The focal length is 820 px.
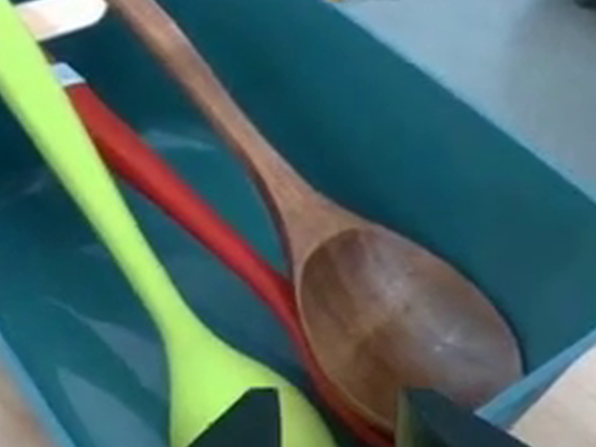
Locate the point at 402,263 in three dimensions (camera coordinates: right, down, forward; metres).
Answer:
(0.031, 0.012, 0.243)

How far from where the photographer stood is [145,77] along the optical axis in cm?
31.1

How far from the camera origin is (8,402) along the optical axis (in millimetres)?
239

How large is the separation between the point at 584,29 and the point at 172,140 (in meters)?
2.096

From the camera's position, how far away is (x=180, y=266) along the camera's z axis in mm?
282

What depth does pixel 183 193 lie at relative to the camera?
0.815ft

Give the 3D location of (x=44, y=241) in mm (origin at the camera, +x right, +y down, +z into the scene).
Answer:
(-90, 6, 284)

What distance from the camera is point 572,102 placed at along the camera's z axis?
195.6 cm

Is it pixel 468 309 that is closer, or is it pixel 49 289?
pixel 468 309

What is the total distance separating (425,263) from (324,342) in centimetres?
4.2

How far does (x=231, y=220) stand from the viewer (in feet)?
0.977

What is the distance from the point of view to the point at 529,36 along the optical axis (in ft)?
7.034

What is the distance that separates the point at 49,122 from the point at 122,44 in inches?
2.87

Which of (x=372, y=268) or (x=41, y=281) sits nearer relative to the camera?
(x=372, y=268)

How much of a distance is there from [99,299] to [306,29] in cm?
11.3

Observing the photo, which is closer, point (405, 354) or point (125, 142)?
point (405, 354)

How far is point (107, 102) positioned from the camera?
0.312 metres

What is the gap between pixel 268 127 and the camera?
0.296m

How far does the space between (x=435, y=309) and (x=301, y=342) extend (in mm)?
40

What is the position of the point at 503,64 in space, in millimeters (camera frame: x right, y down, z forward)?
(497, -383, 2044)
